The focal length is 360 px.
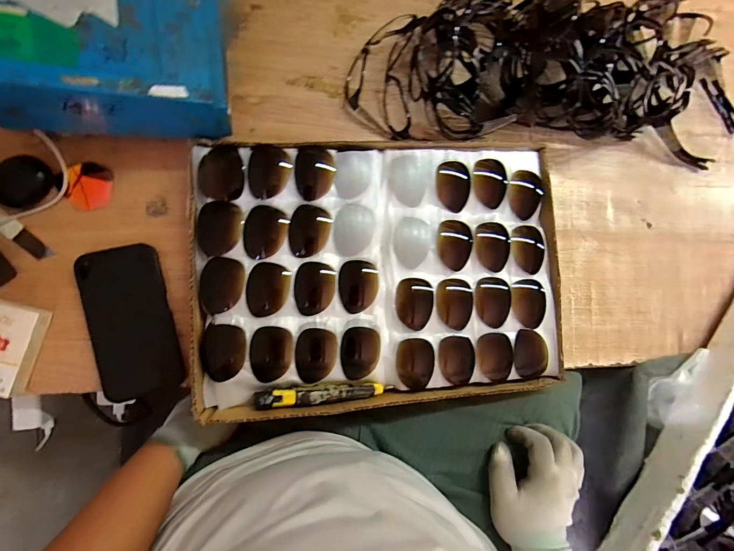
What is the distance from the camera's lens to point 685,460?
45.3cm

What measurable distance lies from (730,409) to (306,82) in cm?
68.0

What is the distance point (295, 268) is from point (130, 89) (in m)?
0.219

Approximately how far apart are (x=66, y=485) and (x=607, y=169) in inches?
42.35

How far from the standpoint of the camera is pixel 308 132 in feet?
1.511

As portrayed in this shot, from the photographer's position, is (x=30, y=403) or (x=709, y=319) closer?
(x=30, y=403)

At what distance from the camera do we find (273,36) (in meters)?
0.456

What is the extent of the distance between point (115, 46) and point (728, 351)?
31.55 inches

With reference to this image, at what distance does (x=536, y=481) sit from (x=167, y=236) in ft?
1.641

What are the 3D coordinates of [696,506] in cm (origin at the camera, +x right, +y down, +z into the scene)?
(39.9, 28.0, 43.5)

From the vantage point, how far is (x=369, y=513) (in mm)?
315

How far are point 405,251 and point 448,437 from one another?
0.765 feet

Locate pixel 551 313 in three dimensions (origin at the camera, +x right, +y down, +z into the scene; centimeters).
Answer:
(23.1, 4.7, 44.7)

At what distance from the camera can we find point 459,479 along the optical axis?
1.372 ft

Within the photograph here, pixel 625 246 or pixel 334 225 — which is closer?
pixel 334 225

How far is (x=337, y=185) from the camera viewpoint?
0.417 meters

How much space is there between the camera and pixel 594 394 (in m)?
0.575

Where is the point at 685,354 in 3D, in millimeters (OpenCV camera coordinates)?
(473, 117, 531)

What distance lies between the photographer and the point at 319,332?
0.441 meters

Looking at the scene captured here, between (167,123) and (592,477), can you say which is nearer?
(167,123)

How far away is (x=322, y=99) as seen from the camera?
0.462 metres

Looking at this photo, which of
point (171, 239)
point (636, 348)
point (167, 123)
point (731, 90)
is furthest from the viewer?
point (731, 90)

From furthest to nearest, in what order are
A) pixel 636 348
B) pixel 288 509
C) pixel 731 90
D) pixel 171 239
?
pixel 731 90 > pixel 636 348 > pixel 171 239 > pixel 288 509
